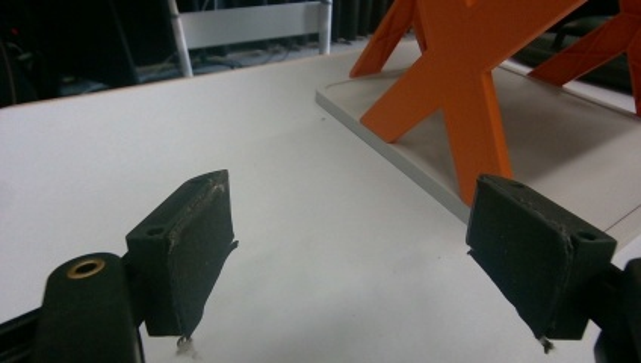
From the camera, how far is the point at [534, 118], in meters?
roughly 0.293 meters

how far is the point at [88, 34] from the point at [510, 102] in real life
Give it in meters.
roughly 1.559 meters

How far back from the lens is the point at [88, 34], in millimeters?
roughly 1290 millimeters

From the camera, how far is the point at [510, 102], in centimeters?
roughly 31.7 centimeters

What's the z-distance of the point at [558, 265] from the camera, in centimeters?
roughly 6.8 centimeters

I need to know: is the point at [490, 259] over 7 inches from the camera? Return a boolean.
false

